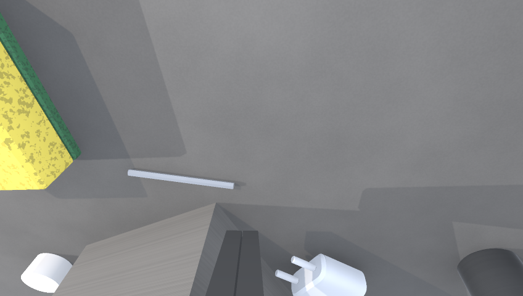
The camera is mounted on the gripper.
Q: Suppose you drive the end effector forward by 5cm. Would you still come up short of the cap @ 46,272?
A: No
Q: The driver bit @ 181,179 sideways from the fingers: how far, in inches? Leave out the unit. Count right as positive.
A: -1.4
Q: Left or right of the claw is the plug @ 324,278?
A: right
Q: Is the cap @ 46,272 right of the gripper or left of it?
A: left
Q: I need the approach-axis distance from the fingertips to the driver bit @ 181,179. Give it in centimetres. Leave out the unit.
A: 2.9
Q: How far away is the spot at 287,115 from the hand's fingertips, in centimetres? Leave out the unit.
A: 6.2
